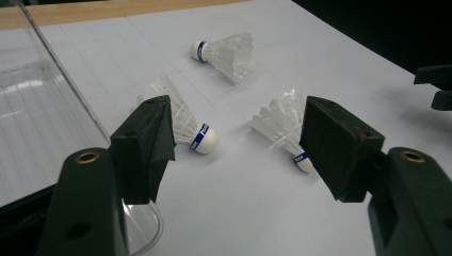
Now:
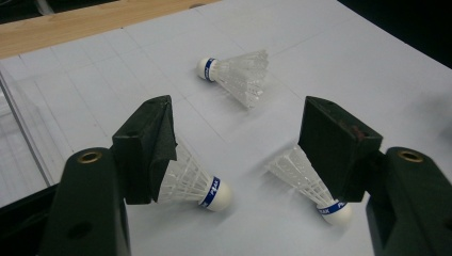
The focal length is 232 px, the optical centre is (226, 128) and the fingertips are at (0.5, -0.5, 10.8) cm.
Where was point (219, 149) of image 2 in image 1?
[208, 112]
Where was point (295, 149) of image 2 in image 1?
[275, 101]
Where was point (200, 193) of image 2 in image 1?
[190, 137]
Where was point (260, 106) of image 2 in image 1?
[246, 83]
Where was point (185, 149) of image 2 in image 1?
[179, 98]
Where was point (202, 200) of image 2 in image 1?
[192, 140]
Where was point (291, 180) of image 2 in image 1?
[270, 130]
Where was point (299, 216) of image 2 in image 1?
[278, 165]
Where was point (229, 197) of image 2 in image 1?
[216, 142]
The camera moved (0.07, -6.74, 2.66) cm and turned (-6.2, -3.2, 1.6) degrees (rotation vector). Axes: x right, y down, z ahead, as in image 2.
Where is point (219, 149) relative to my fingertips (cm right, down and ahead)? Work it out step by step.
Match in image 1: (208, 112)
Lens distortion: small
With the camera's turn undone = (208, 112) rotated by (6.2, 3.2, -1.6) degrees = (220, 87)
Disparity in y = 87 - 149 = -62 px
Pixels from centre = 87 - 128 = -41 px
Depth = (focal length * move down - pixels from centre * move ahead) / disparity = (232 * (-6.74) - (-41) * 2.66) / (-62) = (-1563.68 - (-109.06)) / (-62) = -1454.62 / (-62) = 23.5 cm
Right of the camera = (x - centre x) * depth / focal length = (219 - 226) * 23.5 / 232 = -0.7 cm
Down from the camera = (y - centre y) * depth / focal length = (149 - 128) * 23.5 / 232 = 2.1 cm
From the fingertips = (right, down, depth) - fingertips = (-0.7, 2.1, 23.5) - (0.5, -0.5, 10.8) = (-1.2, 2.6, 12.7) cm
Between the fingers? no
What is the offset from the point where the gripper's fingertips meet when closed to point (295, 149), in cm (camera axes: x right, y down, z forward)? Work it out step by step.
Match in image 1: (275, 101)
Lens distortion: small
With the camera's turn undone = (275, 101) rotated by (6.2, 3.2, -1.6) degrees = (289, 73)
Disparity in y = 73 - 149 = -76 px
Pixels from centre = 73 - 128 = -55 px
Depth = (focal length * move down - pixels from centre * move ahead) / disparity = (232 * (-6.74) - (-55) * 2.66) / (-76) = (-1563.68 - (-146.3)) / (-76) = -1417.38 / (-76) = 18.6 cm
Right of the camera = (x - centre x) * depth / focal length = (295 - 226) * 18.6 / 232 = 5.5 cm
Down from the camera = (y - centre y) * depth / focal length = (149 - 128) * 18.6 / 232 = 1.7 cm
From the fingertips = (right, down, depth) - fingertips = (5.5, 1.7, 18.6) - (0.5, -0.5, 10.8) = (5.0, 2.2, 7.8) cm
Between the fingers? no
